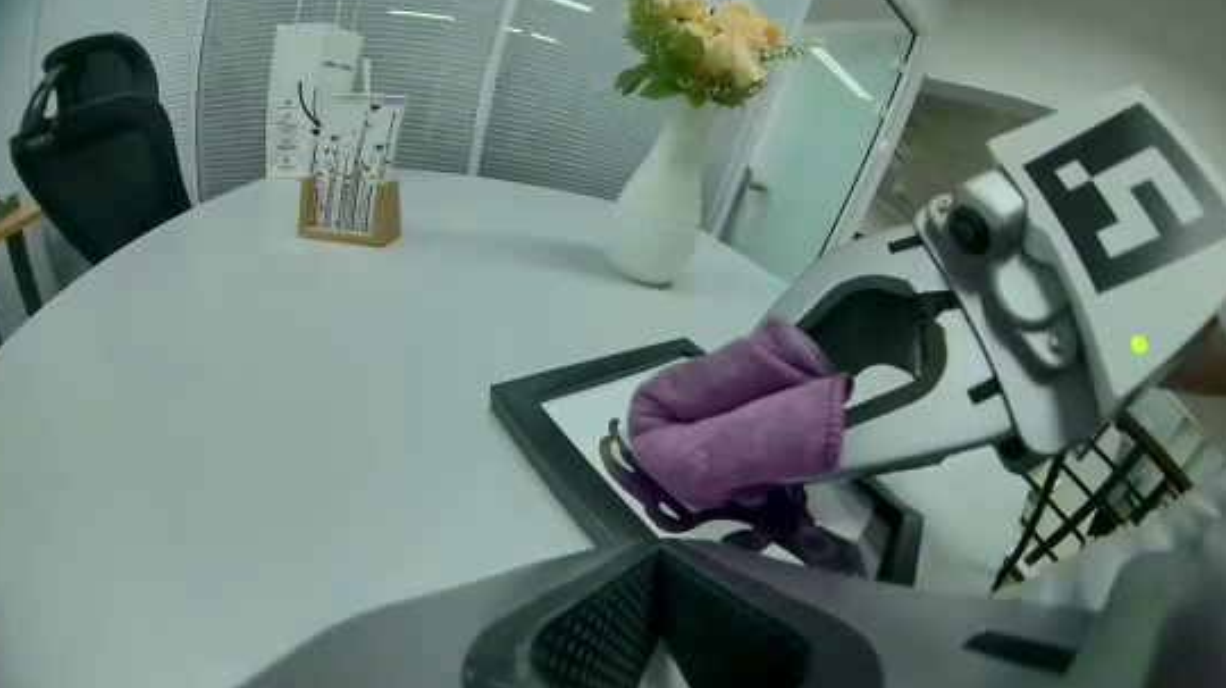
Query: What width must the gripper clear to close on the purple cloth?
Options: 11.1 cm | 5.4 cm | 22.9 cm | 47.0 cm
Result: 5.4 cm
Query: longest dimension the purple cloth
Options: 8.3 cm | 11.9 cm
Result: 8.3 cm
